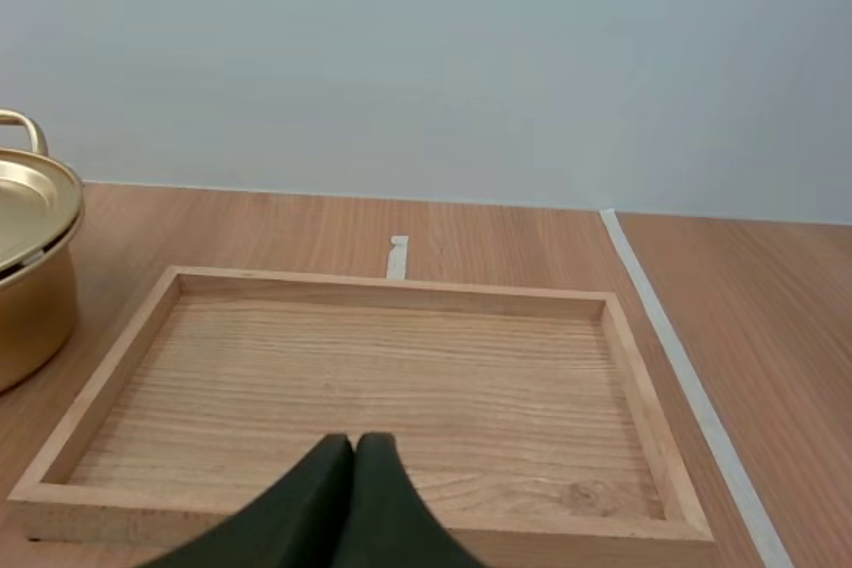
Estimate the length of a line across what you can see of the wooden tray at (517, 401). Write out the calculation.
True size ≈ 25.9 cm
Edges: (75, 400), (671, 437)
Apparent size = √((671 - 75)² + (437 - 400)²) = 597 px
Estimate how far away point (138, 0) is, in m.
0.397
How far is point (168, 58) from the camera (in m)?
0.418
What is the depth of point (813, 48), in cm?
40.8
